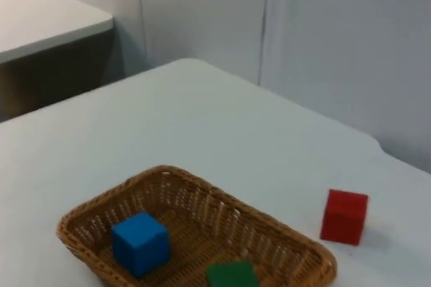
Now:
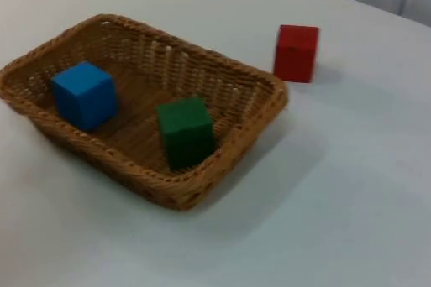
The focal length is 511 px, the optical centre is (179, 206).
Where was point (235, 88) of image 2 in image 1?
[284, 251]
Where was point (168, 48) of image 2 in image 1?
[221, 204]
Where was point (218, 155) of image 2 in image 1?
out of view
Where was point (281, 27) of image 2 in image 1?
[331, 191]
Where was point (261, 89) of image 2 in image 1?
[310, 257]
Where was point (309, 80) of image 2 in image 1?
[357, 244]
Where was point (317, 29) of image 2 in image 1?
[366, 197]
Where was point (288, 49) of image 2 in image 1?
[337, 214]
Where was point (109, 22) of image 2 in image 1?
[169, 172]
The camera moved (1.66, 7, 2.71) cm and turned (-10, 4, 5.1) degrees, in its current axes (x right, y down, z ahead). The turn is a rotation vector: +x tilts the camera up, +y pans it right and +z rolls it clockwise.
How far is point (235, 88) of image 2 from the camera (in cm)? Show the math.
Match in image 1: (284, 251)
Lens distortion: small
With the camera's turn undone = (284, 251) rotated by (10, -4, -5.1) degrees = (247, 154)
Parallax in y = 154 - 88 = 66 px
Pixels from centre = 154 - 206 = -52 px
Depth = (focal length * move down - pixels from centre * move ahead) / parallax = (511 * 7 - (-52) * 2.71) / 66 = (3577 - (-140.92)) / 66 = 3717.92 / 66 = 56.3 cm
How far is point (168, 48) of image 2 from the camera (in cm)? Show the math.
Match in image 1: (221, 204)
Lens distortion: small
With the camera's turn undone = (221, 204) rotated by (10, -4, -5.1) degrees = (181, 112)
Parallax in y = 112 - 48 = 64 px
Pixels from centre = 112 - 206 = -94 px
Depth = (focal length * move down - pixels from centre * move ahead) / parallax = (511 * 7 - (-94) * 2.71) / 64 = (3577 - (-254.74)) / 64 = 3831.74 / 64 = 59.9 cm
